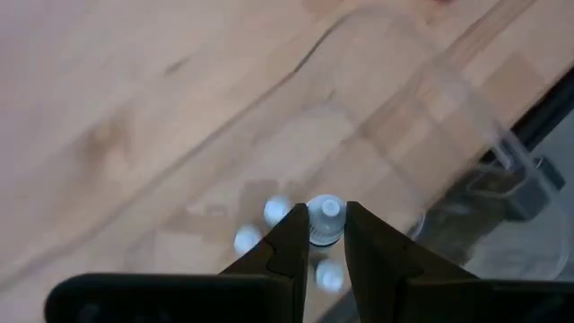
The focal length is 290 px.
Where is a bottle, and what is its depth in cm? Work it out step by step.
Position in the image: (326, 206)
Opposite edges: (326, 195), (326, 247)
Size in pixels = 247 - 195 = 52 px
Real size ≈ 2.0 cm
Distance = focal length · real size / size in pixels = 290 · 2.0 / 52 = 11.2 cm
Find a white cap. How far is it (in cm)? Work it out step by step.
Position in the image: (247, 237)
Opposite edges: (235, 249), (256, 228)
Size in pixels = √((256 - 235)² + (249 - 228)²) = 30 px
Real size ≈ 2.0 cm
Distance = focal length · real size / size in pixels = 290 · 2.0 / 30 = 19.3 cm
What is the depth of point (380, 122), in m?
0.257
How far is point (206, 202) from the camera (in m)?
0.232
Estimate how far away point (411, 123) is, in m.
0.261
